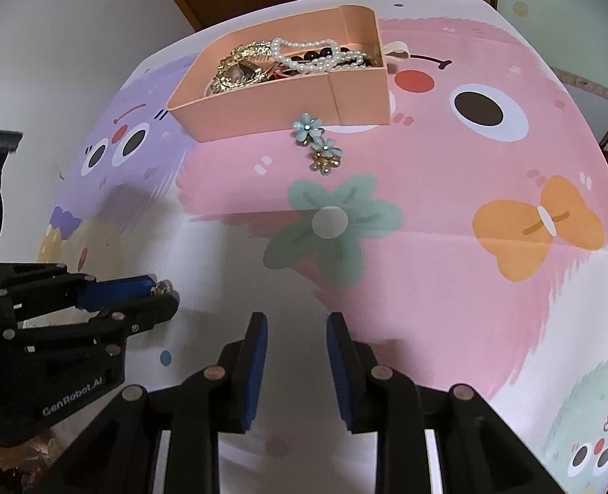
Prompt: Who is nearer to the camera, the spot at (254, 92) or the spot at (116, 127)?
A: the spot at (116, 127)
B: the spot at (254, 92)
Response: B

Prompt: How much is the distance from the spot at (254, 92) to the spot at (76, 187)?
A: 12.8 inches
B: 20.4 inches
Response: A

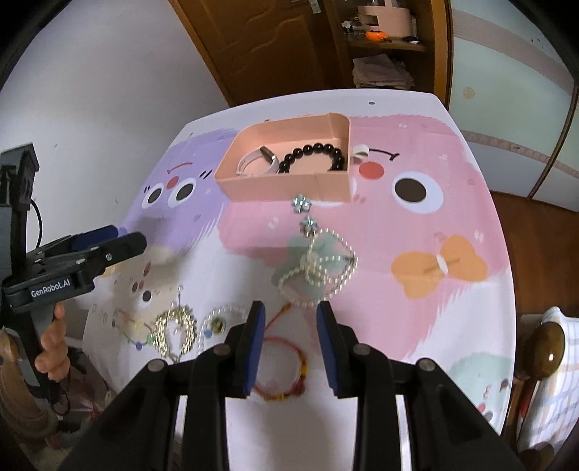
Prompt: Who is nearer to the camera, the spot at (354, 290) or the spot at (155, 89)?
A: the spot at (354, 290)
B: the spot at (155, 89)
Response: A

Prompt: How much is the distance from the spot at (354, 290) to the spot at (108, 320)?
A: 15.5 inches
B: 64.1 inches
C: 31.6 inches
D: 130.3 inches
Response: A

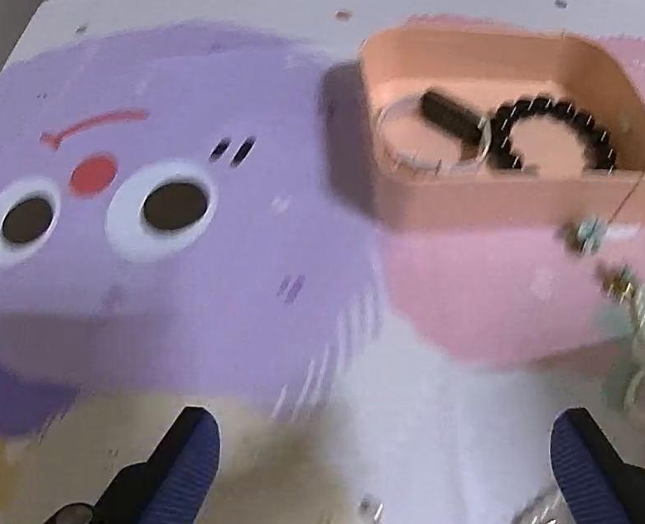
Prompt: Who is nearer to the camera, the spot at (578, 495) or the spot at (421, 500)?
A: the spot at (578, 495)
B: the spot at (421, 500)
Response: A

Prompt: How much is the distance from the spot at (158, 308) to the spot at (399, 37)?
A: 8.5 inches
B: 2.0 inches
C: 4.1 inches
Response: A

